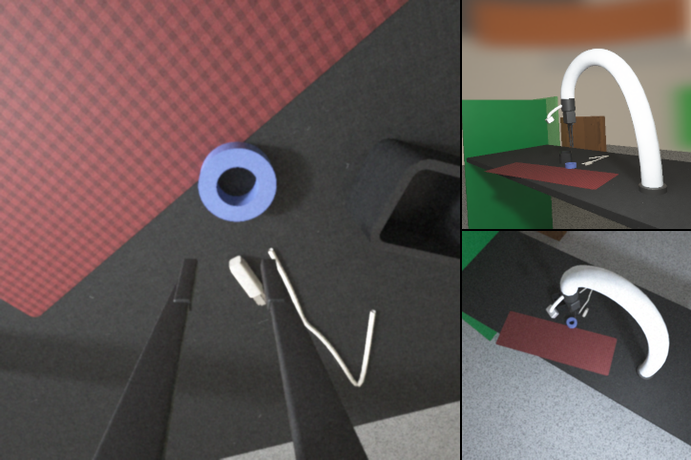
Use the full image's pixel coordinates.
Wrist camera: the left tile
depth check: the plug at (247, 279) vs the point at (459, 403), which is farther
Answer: point at (459, 403)
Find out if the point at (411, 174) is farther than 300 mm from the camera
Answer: No
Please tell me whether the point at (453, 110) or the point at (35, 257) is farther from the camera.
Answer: point at (35, 257)
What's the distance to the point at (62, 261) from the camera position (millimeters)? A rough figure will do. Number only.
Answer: 285
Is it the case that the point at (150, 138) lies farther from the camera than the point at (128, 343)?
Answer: No
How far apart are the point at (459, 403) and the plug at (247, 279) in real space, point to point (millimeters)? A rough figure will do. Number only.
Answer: 2188
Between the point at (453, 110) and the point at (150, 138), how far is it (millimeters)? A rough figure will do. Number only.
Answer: 223
